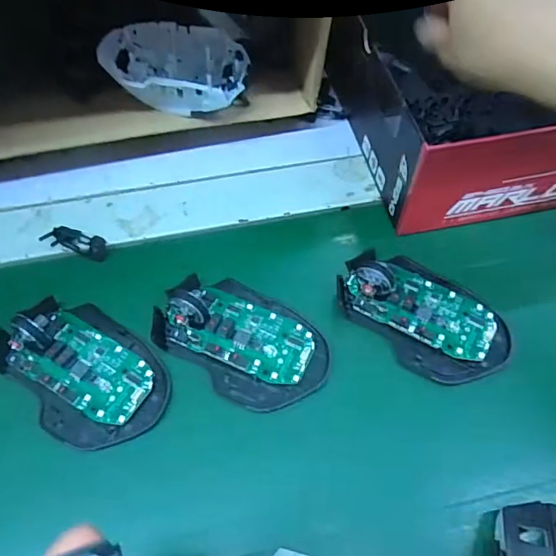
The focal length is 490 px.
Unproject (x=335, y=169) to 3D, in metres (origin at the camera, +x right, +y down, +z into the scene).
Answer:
(0.048, -0.092, 0.416)

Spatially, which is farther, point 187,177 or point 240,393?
point 187,177

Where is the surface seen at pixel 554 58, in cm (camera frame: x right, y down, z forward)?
(14.3, -11.4, 25.5)

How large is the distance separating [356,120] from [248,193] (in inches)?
5.10

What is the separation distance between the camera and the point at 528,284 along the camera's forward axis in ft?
1.219

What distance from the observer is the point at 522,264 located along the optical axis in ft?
1.243

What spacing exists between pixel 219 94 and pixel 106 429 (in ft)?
0.812

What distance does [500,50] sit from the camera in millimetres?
287

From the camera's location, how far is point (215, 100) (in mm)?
375

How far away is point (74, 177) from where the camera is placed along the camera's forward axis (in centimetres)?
41.5

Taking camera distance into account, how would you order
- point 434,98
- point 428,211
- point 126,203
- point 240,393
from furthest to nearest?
point 434,98
point 126,203
point 428,211
point 240,393

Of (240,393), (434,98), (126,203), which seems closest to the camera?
(240,393)

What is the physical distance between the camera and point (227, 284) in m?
0.354

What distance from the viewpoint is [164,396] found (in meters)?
0.308

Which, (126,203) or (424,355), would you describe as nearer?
(424,355)

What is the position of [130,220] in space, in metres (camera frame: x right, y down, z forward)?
(-0.115, -0.044, 0.384)

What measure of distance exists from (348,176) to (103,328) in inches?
8.93

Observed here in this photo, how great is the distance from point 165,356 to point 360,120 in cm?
27.3

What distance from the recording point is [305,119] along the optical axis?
44.1cm

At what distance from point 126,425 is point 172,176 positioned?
0.686ft

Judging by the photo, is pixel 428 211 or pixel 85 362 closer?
pixel 85 362

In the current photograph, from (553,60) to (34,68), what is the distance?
0.364 m

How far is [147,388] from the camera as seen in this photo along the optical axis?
30.7 cm
